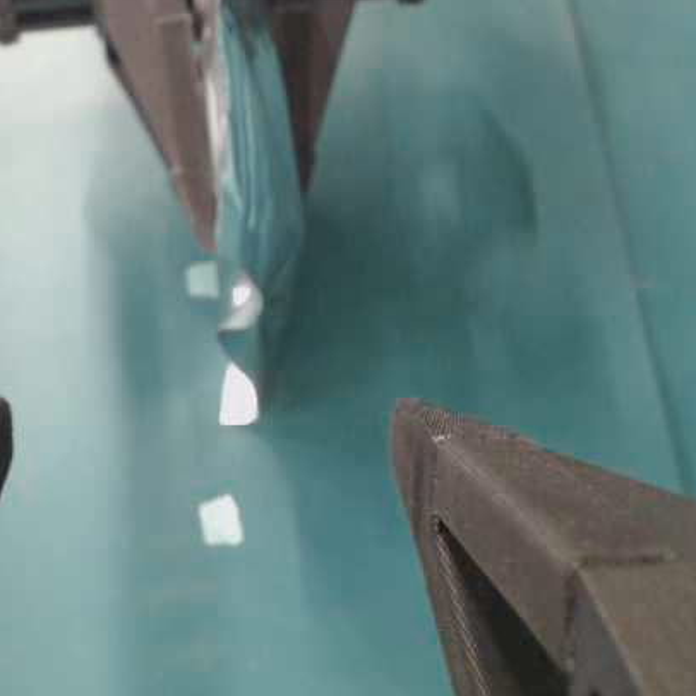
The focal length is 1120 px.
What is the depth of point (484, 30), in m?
0.270
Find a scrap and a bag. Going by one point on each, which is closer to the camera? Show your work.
Scrap: pixel (218, 518), depth ~ 22.9 cm
Bag: pixel (252, 165), depth ~ 14.3 cm
Compare the depths: 14.3 < 22.9
Closer to the camera: bag
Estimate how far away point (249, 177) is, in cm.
14.3
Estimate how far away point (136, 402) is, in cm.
23.8
